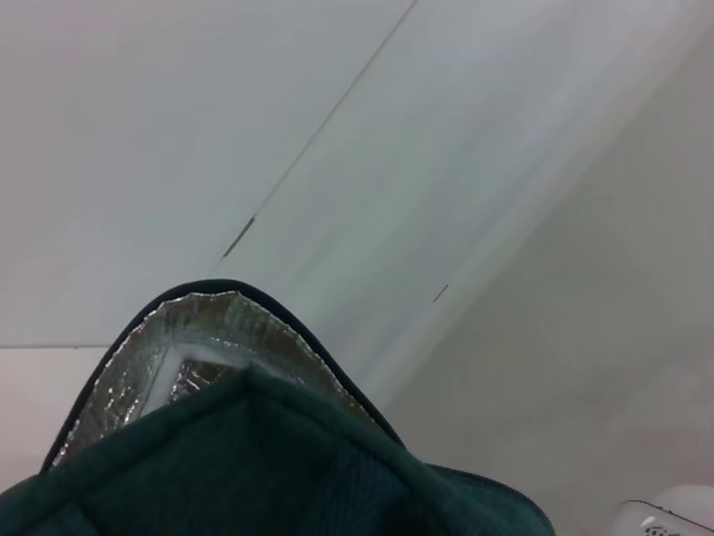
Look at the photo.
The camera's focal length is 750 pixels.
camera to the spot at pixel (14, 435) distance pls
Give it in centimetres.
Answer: Approx. 42.7 centimetres.
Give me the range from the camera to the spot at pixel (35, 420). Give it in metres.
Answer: Approx. 0.452 metres.
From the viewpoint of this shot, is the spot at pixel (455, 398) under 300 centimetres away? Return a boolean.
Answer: True
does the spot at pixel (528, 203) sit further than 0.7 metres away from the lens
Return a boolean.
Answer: True
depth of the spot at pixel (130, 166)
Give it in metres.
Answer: Approx. 0.465 metres.
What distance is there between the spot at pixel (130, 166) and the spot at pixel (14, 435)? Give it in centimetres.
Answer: Approx. 17.1 centimetres.
